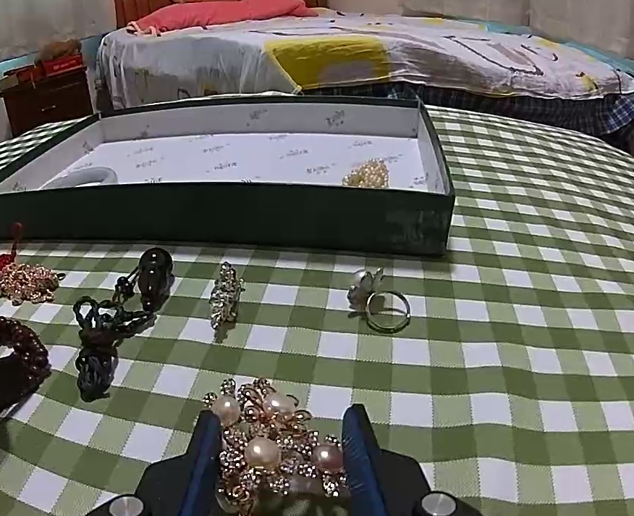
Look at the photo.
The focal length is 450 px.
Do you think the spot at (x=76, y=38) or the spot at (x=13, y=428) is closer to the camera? spot at (x=13, y=428)
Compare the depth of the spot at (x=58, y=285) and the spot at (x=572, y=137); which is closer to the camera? spot at (x=58, y=285)
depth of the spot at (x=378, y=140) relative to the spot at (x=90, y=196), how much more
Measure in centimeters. 15.4
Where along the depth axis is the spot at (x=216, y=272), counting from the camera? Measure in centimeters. 21.4
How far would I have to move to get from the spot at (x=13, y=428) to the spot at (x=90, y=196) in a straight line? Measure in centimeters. 14.2
